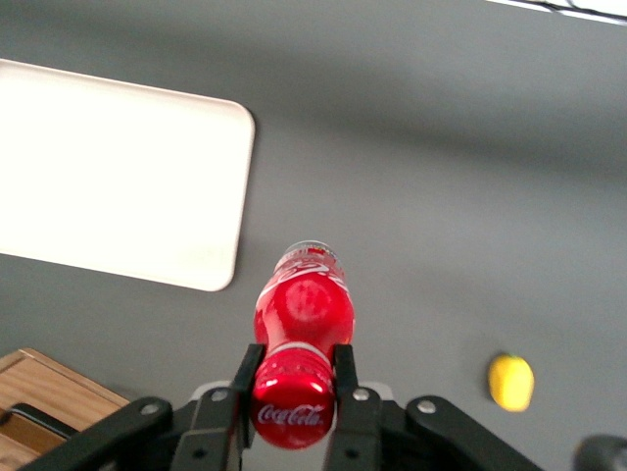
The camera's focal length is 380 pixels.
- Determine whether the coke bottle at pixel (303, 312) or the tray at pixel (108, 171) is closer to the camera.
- The coke bottle
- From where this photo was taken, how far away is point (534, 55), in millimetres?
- 494 millimeters
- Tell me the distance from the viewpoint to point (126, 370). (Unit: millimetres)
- 575 millimeters
